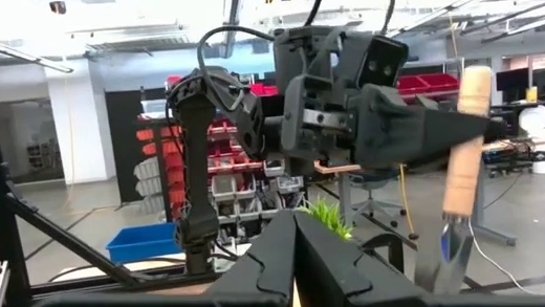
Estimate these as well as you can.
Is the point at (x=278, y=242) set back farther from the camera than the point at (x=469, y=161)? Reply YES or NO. NO
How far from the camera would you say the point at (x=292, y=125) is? 24.3 cm
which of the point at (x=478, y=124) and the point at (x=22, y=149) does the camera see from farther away The point at (x=22, y=149)
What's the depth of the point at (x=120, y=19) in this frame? 430.5 cm
